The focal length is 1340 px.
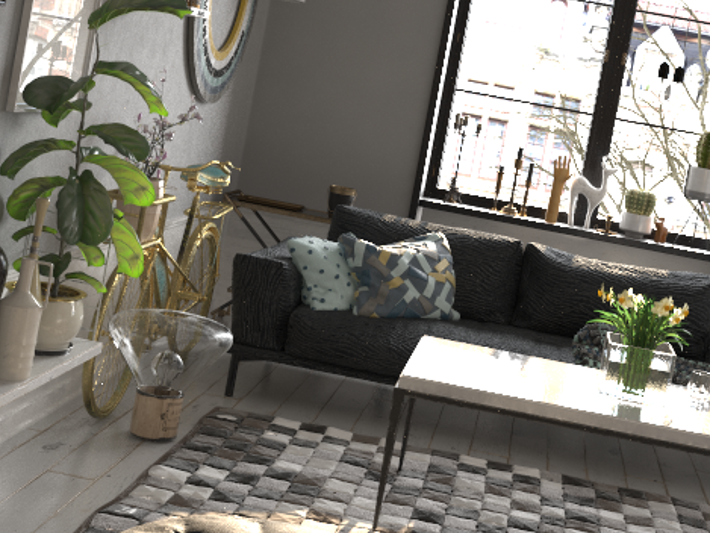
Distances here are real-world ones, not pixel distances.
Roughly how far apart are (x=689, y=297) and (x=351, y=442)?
1.66 m

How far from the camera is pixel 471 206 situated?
7130mm

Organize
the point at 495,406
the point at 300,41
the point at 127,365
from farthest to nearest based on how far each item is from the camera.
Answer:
the point at 300,41, the point at 127,365, the point at 495,406

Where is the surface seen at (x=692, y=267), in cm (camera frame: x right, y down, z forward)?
(182, 1, 715)

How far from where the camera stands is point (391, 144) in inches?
277

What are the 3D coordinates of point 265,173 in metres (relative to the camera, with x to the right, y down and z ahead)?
(-0.47, -0.50, 7.14)

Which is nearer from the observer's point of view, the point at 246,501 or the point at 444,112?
the point at 246,501

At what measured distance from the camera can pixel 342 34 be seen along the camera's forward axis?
699 centimetres

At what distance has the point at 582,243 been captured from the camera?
7218 millimetres

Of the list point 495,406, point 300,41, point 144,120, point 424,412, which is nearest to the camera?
point 495,406

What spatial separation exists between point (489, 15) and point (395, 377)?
32835 mm

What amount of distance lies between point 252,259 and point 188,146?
33.5 inches

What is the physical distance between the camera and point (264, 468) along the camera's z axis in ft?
15.2

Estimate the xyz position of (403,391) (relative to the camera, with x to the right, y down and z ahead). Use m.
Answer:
(0.15, 0.38, 4.14)

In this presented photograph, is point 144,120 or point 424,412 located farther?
point 424,412

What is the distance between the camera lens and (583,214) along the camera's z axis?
23.3 feet

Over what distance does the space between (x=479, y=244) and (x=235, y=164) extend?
1.70 m

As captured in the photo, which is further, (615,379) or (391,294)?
(391,294)

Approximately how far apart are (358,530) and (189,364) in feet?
2.95

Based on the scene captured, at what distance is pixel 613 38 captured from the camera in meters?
6.98

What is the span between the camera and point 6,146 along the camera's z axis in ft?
13.4

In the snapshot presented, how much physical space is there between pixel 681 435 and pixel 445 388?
0.73m

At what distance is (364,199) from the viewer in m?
7.08
